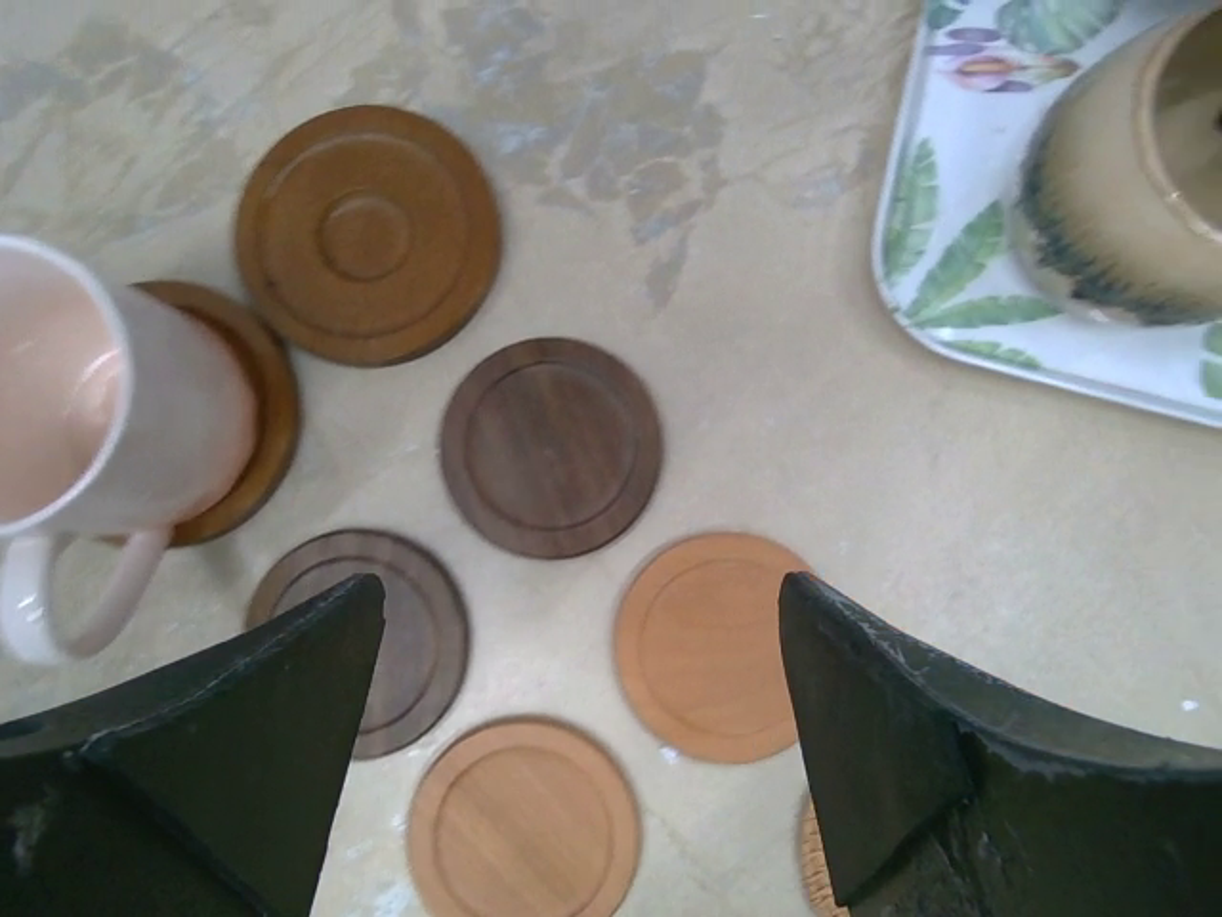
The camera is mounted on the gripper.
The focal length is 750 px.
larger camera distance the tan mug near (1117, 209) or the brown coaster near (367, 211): the brown coaster
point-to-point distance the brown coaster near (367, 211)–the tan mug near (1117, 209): 27.2 centimetres
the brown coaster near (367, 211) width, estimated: 10.5 centimetres
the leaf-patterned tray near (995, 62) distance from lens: 31.6 centimetres
